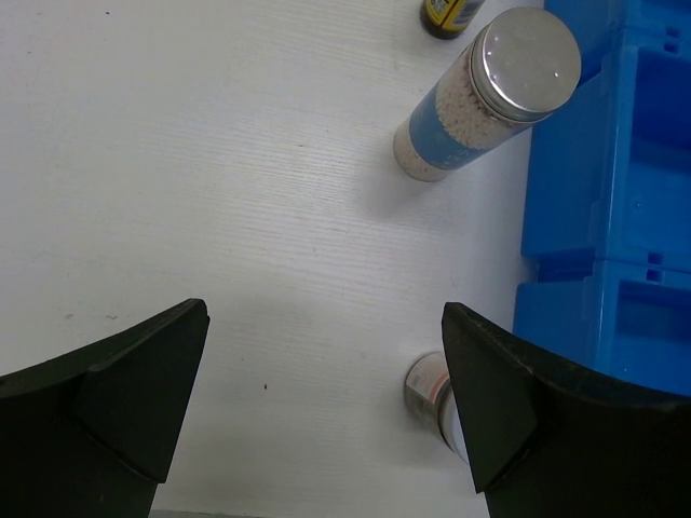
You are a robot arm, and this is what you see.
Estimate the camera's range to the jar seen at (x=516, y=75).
Roughly 21.4 centimeters.

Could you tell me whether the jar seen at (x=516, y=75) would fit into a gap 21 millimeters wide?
Nope.

